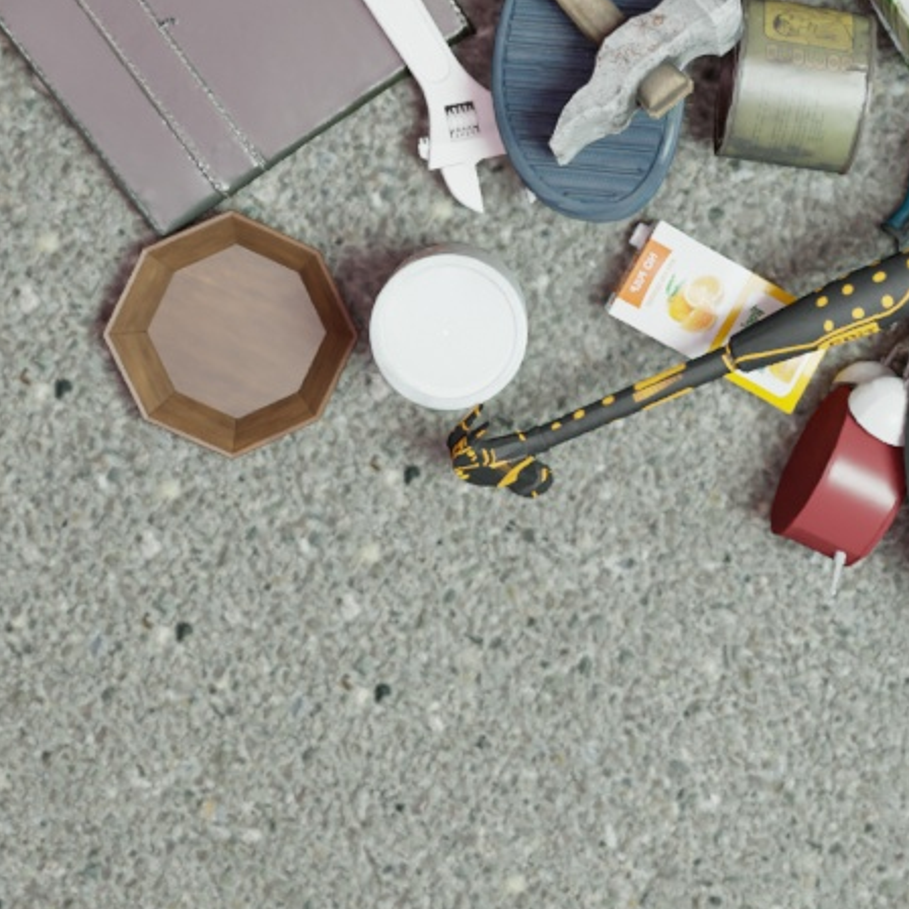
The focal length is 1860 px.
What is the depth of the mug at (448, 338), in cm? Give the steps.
Edge pixels: (448, 246), (448, 411)
True size ≈ 8.8 cm
Apparent size = 411 - 246 = 165 px
Distance = focal length * true size / apparent size = 1860 * 8.8 / 165 = 99.2 cm
